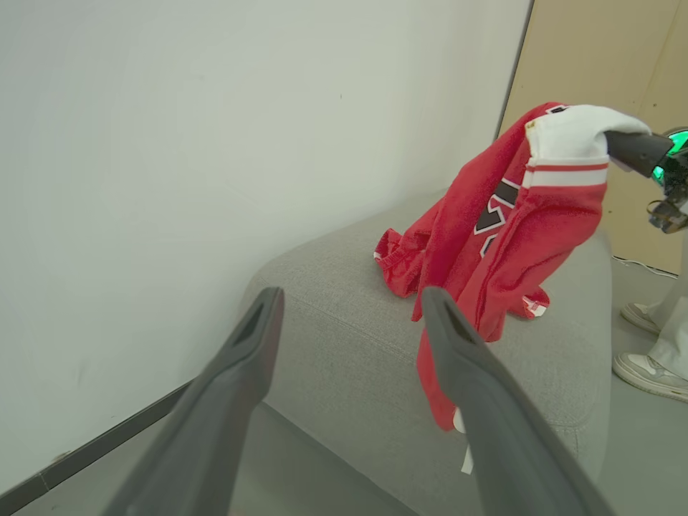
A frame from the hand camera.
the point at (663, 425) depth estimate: 77.4 cm
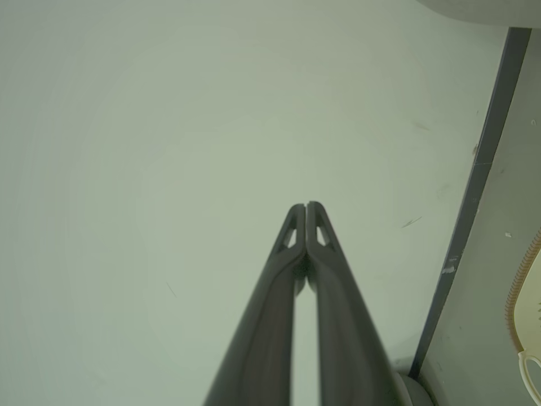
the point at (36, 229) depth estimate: 52.2 cm
